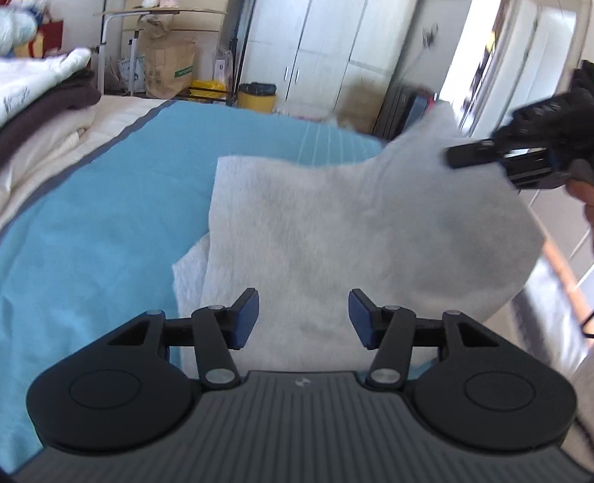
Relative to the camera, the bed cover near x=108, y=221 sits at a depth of 0.27 meters.
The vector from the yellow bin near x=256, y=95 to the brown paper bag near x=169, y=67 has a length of 0.53 meters.
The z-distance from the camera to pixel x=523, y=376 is 0.05 meters.
